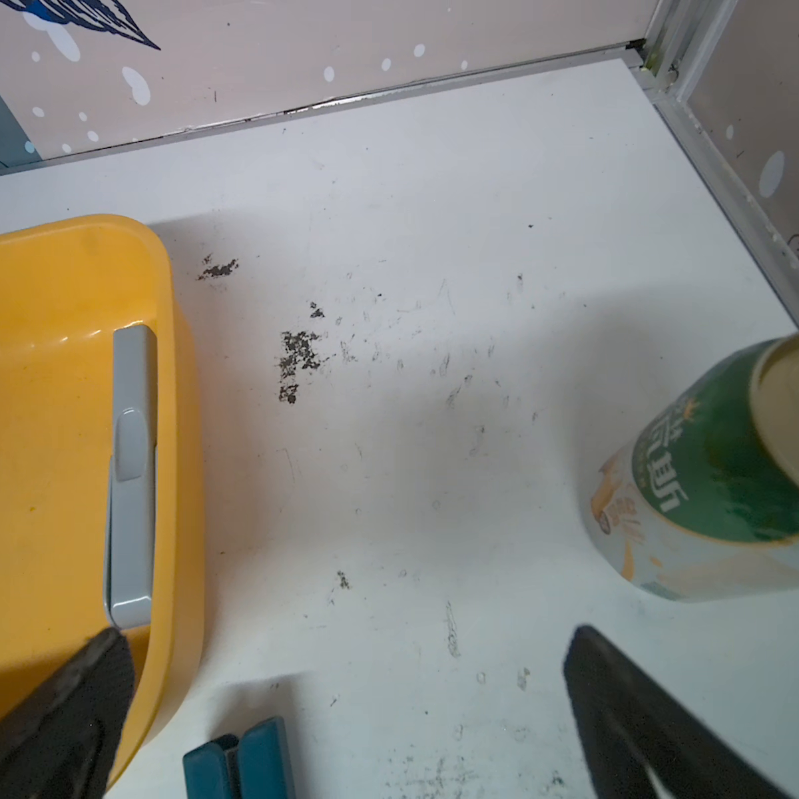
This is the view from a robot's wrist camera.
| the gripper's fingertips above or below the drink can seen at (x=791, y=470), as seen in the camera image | below |
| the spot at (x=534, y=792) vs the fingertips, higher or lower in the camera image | lower |
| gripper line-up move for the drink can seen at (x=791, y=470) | right: 10.8 cm and up: 2.3 cm |
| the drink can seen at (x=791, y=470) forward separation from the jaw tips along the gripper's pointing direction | 2.9 cm |
